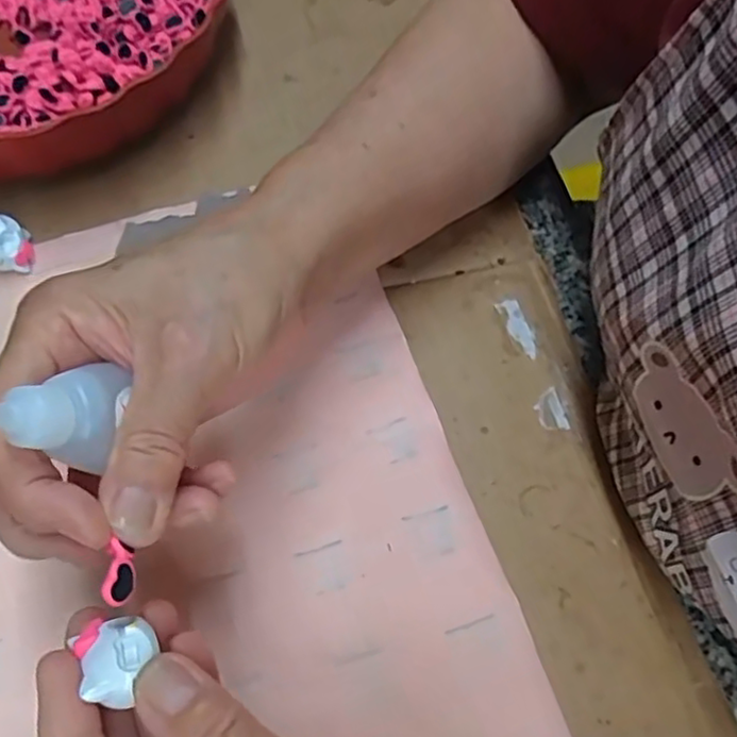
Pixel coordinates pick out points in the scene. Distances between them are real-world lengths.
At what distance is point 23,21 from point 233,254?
1.052ft

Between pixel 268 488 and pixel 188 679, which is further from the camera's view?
pixel 268 488

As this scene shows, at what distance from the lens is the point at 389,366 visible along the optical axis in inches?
12.22

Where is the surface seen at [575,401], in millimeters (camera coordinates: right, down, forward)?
(88, 16, 303)

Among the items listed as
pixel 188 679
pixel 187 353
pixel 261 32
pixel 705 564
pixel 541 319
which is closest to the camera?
pixel 188 679

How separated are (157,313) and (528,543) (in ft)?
0.536

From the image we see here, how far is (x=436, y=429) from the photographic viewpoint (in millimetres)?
293

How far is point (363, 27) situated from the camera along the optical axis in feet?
1.446

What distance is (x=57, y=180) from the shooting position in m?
0.359

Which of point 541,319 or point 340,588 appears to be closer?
point 340,588

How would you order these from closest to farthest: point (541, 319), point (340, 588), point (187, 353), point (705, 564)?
point (187, 353)
point (705, 564)
point (340, 588)
point (541, 319)

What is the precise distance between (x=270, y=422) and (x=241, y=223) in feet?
0.326

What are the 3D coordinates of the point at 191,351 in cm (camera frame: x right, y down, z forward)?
(-5.0, -0.4, 19.6)

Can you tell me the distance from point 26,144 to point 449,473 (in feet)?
0.784

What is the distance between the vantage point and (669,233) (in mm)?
226

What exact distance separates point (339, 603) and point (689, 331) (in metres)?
0.149

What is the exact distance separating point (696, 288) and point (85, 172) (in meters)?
0.295

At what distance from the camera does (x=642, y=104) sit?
241mm

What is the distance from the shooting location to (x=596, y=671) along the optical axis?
242 mm

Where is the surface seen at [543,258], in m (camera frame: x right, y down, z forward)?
(0.084, -0.051, 0.352)

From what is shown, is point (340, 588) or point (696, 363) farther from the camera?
point (340, 588)

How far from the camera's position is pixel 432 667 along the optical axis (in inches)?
9.51

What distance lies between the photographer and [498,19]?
1.035 ft
